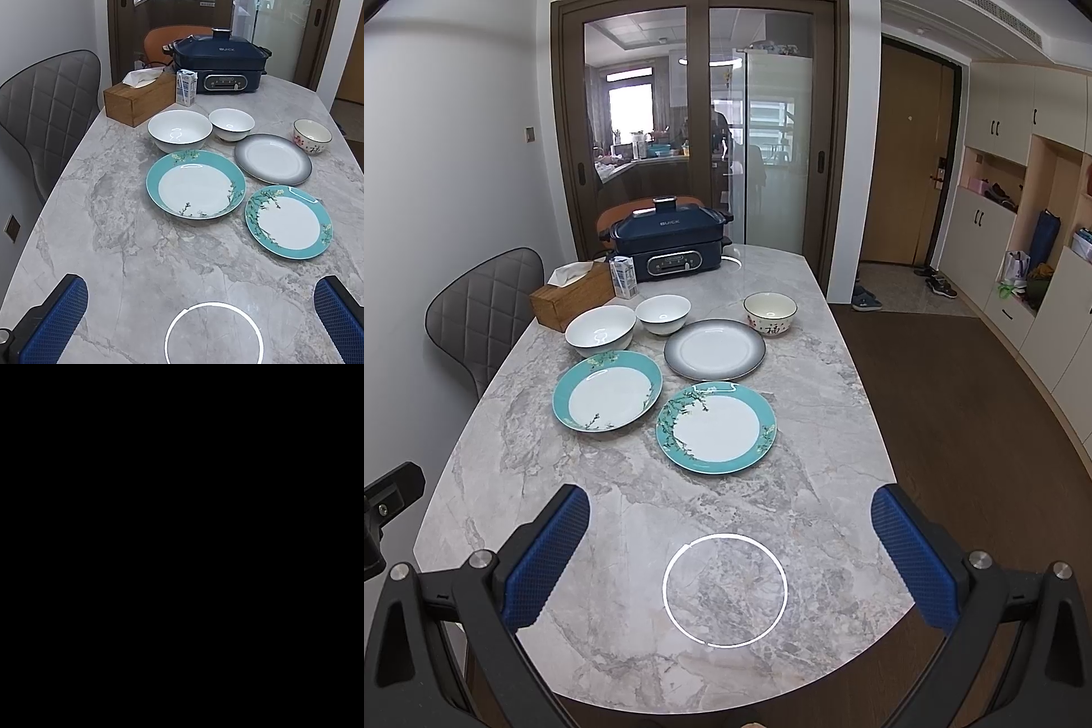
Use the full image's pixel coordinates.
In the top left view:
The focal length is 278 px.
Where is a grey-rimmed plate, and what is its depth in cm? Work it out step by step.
Location: (273, 159)
Edges: (235, 147), (311, 171)
Apparent size = √((311 − 235)² + (171 − 147)²) = 80 px
Actual size ≈ 22.9 cm
Depth = focal length × actual size ÷ apparent size = 278 × 22.9 ÷ 80 = 79.6 cm
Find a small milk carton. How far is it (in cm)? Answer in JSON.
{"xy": [186, 87], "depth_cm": 88.5}
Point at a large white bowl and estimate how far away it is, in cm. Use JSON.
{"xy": [180, 131], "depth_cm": 79.1}
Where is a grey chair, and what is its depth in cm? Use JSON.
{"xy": [48, 110], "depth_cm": 91.9}
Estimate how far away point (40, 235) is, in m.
0.536
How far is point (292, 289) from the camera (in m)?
0.503
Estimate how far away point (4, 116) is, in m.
0.748
